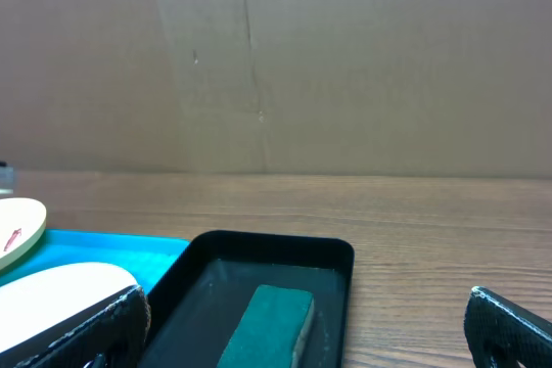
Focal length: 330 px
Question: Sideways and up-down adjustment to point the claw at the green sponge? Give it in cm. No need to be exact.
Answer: 3 to the left, then 16 down

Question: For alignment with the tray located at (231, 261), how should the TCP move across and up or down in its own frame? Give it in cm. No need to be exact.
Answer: 9 to the left, then 18 down

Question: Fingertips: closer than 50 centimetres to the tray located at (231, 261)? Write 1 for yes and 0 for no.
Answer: 1

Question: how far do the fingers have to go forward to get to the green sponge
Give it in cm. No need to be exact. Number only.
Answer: 12

